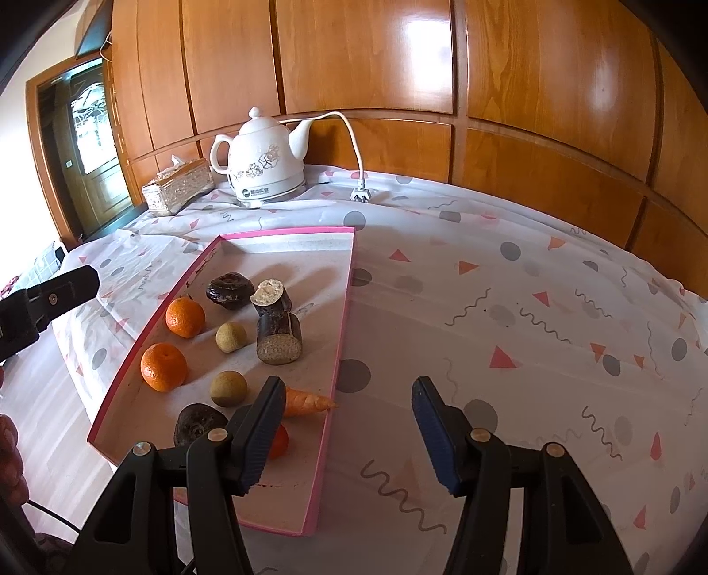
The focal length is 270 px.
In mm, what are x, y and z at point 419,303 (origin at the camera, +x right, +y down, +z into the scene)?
(69, -5, 260)

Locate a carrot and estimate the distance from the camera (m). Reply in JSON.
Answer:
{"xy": [308, 401], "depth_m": 0.151}

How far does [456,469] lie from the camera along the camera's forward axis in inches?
2.46

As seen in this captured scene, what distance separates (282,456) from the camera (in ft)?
0.51

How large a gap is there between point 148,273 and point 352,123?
0.46 meters

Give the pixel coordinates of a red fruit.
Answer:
(278,442)

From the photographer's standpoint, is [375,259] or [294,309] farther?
[375,259]

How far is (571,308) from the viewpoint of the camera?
248 mm

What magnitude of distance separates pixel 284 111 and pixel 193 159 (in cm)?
44.0

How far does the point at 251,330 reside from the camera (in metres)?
0.24

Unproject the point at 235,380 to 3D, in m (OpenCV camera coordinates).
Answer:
(-0.080, 0.051, 0.177)

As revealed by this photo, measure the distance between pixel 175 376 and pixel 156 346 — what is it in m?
0.03

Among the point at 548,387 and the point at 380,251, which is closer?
the point at 548,387

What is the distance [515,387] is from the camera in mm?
186

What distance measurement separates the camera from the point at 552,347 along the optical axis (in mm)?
211

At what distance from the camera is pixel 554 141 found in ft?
0.94

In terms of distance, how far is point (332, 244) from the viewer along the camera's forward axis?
320 millimetres

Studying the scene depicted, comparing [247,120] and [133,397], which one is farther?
[247,120]

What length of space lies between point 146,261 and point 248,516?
438mm
